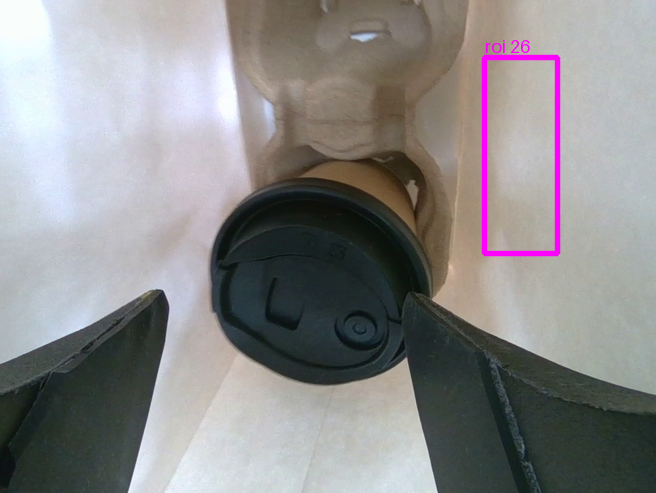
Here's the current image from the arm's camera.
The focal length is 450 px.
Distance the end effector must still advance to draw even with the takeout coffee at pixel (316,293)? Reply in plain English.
0.9 cm forward.

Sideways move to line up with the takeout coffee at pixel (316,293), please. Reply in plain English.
It's 1.1 cm to the right.

